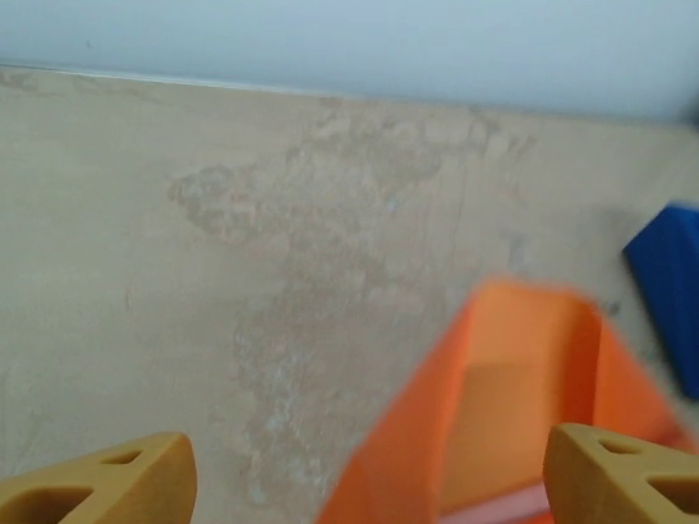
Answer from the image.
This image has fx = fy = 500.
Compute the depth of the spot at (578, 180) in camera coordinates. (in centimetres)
The camera sees the spot at (578, 180) at a depth of 51.6 centimetres.

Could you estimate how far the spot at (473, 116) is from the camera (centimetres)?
The spot at (473, 116) sits 54.7 centimetres from the camera.

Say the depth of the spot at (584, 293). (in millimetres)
Looking through the camera, the spot at (584, 293) is about 410 millimetres away.

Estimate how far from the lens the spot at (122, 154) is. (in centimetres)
The range from the camera to the spot at (122, 154) is 39.4 centimetres.

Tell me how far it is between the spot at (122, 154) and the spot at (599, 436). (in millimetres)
The distance separating the spot at (122, 154) and the spot at (599, 436) is roughly 399 millimetres.

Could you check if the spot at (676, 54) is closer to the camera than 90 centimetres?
Yes

